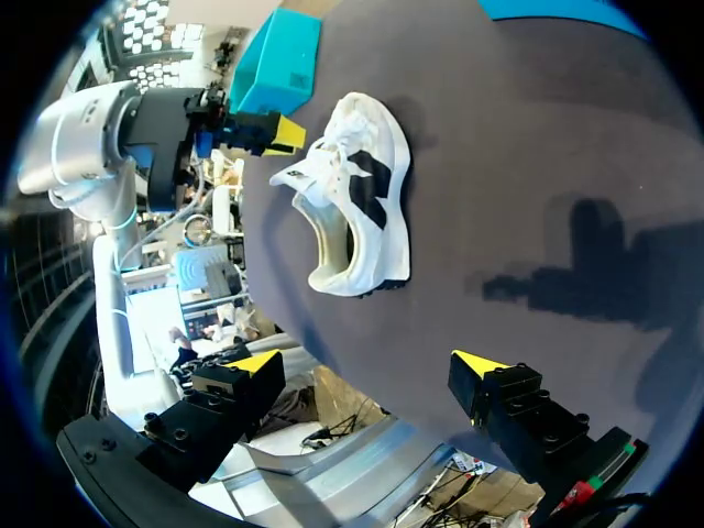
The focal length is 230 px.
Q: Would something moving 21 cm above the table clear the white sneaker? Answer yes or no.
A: Yes.
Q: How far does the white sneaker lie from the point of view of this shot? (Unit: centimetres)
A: The camera is 24.1 cm from the white sneaker.
